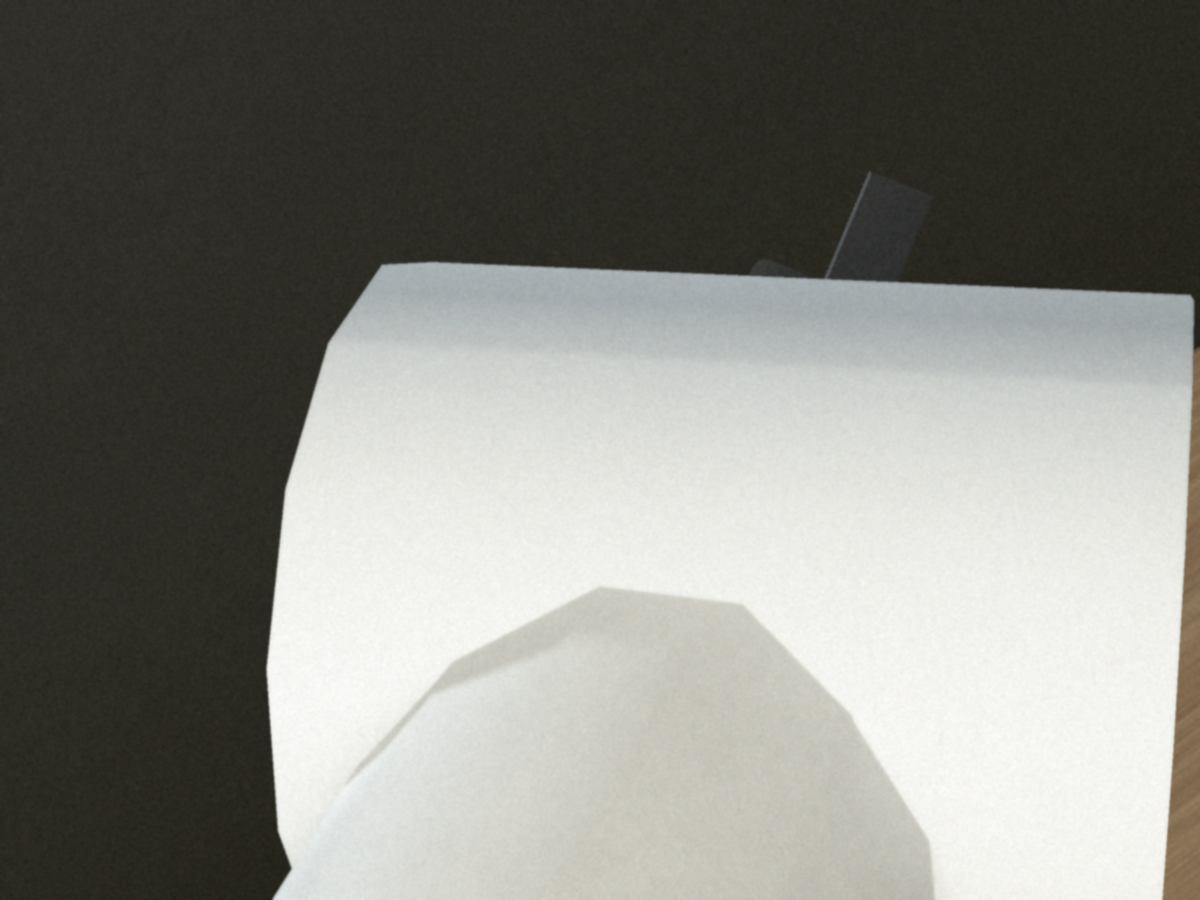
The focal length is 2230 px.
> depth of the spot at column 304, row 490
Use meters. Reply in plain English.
Its depth is about 0.202 meters.
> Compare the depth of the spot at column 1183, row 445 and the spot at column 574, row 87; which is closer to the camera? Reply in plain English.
It looks like the spot at column 1183, row 445 is nearer.
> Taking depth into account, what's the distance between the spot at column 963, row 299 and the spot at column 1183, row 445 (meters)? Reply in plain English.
approx 0.029 meters
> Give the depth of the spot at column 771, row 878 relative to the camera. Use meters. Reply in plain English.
Its depth is about 0.176 meters.
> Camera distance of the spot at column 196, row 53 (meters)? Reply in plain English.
It's roughly 0.790 meters from the lens.
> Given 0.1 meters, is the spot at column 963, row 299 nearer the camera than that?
No.
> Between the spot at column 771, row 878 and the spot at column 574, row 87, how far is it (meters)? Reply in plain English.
That's roughly 0.762 meters.
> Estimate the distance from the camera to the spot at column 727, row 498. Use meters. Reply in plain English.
Approximately 0.195 meters.
